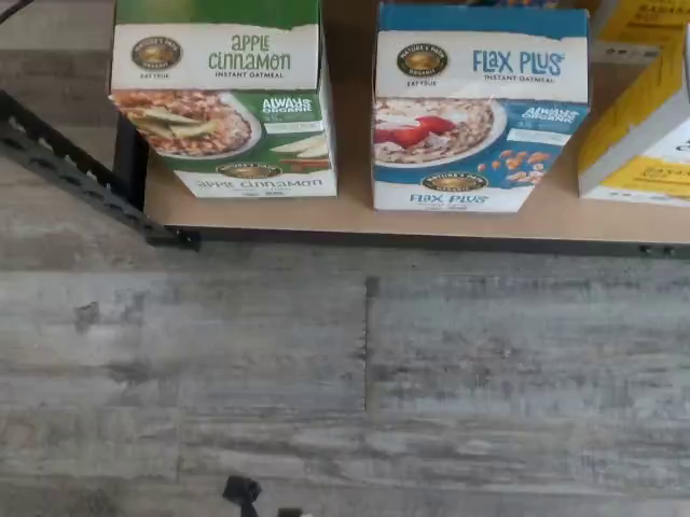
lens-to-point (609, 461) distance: 24 inches
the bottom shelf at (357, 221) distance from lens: 23 inches
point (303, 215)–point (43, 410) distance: 13 inches
